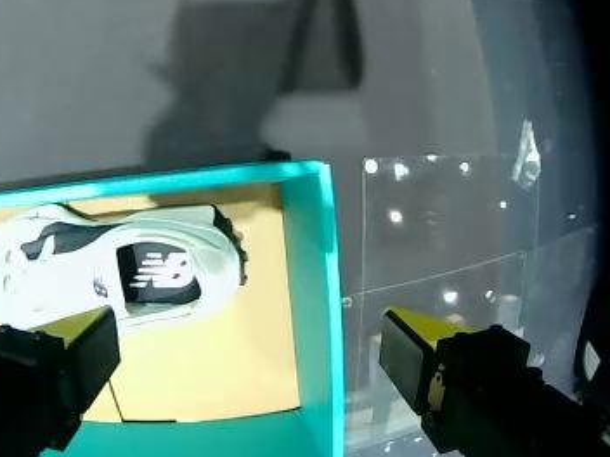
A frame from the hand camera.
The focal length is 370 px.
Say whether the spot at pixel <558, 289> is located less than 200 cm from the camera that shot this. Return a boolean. True
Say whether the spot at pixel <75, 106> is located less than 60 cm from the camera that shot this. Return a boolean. True
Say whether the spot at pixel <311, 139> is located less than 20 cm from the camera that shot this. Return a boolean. False
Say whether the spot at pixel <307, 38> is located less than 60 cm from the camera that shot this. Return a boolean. True
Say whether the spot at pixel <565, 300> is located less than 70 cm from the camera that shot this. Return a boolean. False
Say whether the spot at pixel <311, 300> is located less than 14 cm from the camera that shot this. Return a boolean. False
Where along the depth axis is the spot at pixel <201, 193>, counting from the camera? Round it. 33 cm.
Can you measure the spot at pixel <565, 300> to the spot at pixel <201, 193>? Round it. 193 cm.
